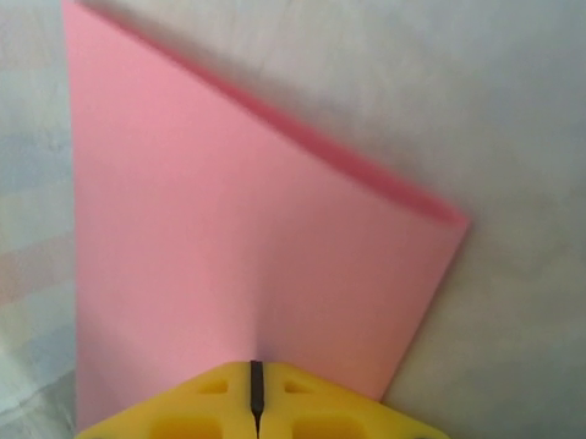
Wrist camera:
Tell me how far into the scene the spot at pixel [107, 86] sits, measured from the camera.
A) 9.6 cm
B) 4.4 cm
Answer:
A) 9.6 cm
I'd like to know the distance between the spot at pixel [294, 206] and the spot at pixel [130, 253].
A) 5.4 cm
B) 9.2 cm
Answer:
A) 5.4 cm
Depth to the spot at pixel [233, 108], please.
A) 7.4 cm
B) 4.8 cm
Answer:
A) 7.4 cm
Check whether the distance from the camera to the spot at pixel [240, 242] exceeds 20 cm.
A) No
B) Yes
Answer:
A) No
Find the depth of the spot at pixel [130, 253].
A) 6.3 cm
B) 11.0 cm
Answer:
B) 11.0 cm
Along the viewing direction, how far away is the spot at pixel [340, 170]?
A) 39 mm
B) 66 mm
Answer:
B) 66 mm
